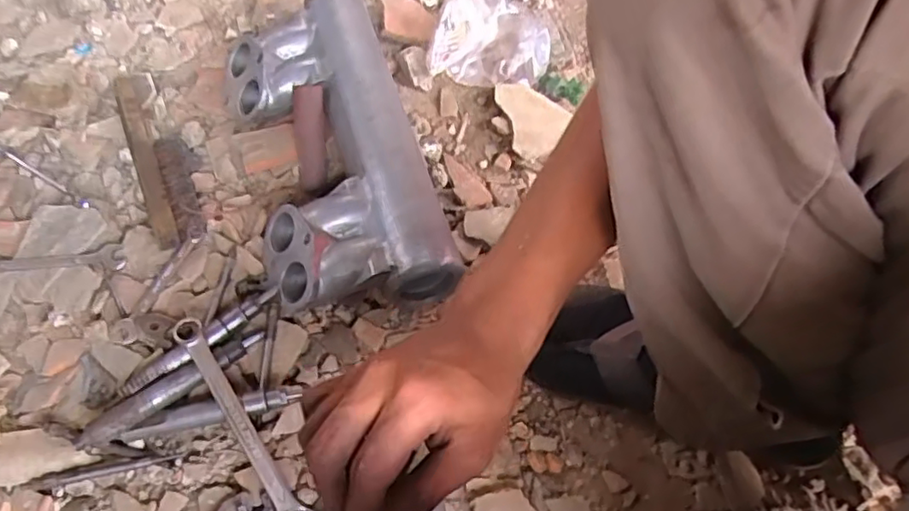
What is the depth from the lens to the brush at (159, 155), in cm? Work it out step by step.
Edge pixels: (133, 75), (181, 242)
Real size across the view ≈ 17.8 cm
Size in pixels = √((181 − 133)² + (242 − 75)²) = 174 px
Focal length ≈ 630 px
Depth = focal length × real size ÷ size in pixels = 630 × 17.8 ÷ 174 = 64.4 cm
